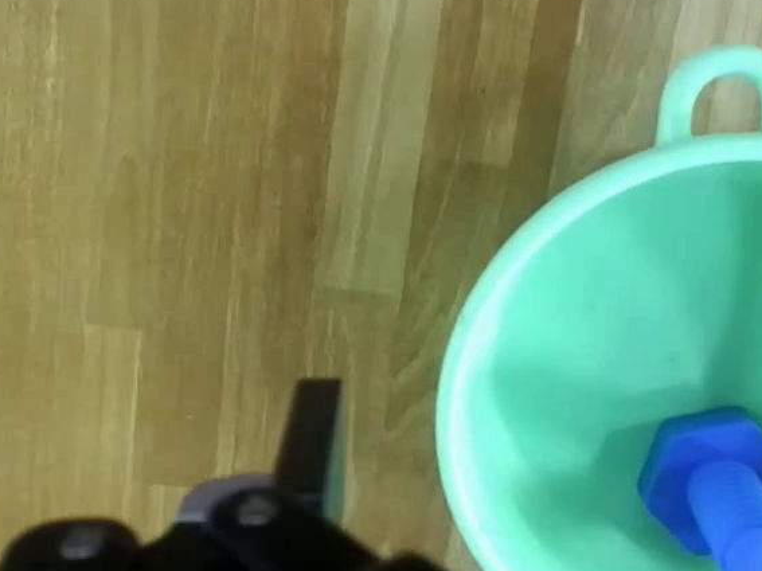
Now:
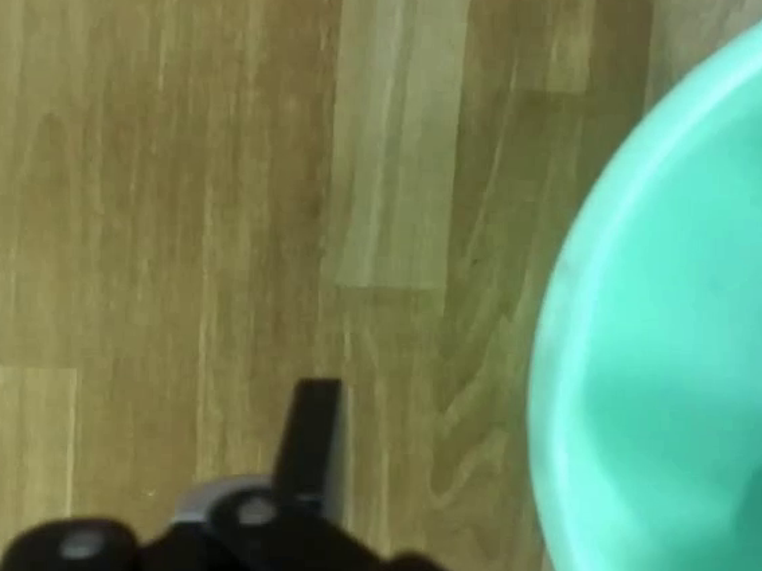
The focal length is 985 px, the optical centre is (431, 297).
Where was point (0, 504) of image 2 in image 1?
[85, 416]
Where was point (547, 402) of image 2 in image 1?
[449, 398]
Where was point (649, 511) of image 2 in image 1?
[534, 456]
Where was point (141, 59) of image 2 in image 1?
[193, 121]
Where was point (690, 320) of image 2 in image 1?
[572, 327]
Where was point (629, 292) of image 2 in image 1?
[531, 305]
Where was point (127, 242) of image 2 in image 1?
[178, 247]
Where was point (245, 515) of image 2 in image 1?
on the gripper
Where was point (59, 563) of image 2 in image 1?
on the gripper
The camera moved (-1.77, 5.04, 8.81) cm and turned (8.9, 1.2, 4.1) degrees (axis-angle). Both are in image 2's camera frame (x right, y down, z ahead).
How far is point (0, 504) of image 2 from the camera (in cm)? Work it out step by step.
In image 1: (85, 416)
Lens distortion: small
Corrected for the turn = (85, 416) rotated by (-8.9, -1.2, -4.1) degrees = (65, 604)
Shift in y = 604 - 504 = 100 px
Pixels from centre = 604 - 297 = 307 px
Depth = (focal length * move down - pixels from centre * move ahead) / shift = (985 * 5.04 - 307 * 8.81) / 100 = (4964.4 - 2704.67) / 100 = 2259.73 / 100 = 22.6 cm
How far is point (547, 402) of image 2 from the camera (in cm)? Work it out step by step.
In image 1: (449, 398)
Lens distortion: small
Corrected for the turn = (449, 398) rotated by (-8.9, -1.2, -4.1) degrees = (442, 555)
Shift in y = 555 - 402 = 153 px
Pixels from centre = 555 - 297 = 258 px
Depth = (focal length * move down - pixels from centre * move ahead) / shift = (985 * 5.04 - 258 * 8.81) / 153 = (4964.4 - 2272.98) / 153 = 2691.42 / 153 = 17.6 cm
